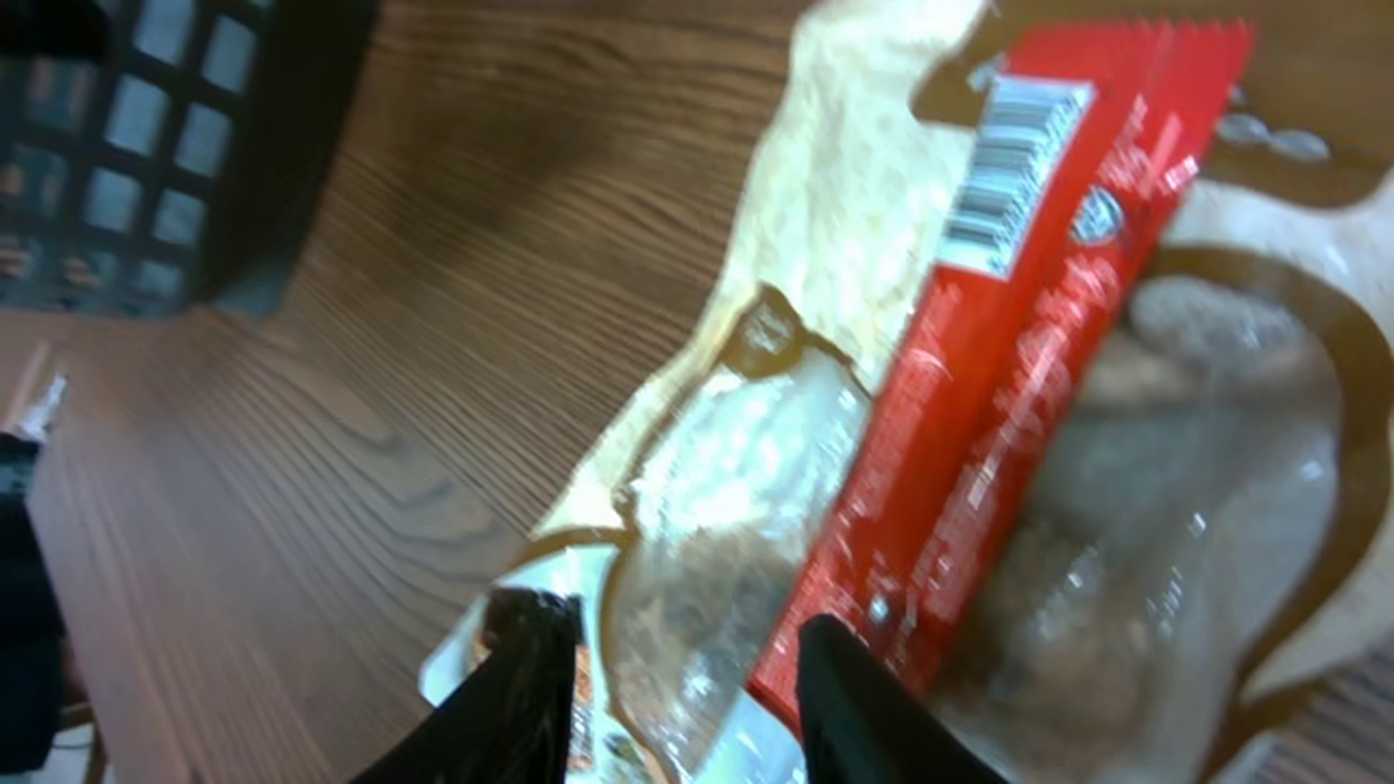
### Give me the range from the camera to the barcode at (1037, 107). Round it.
about 4 in

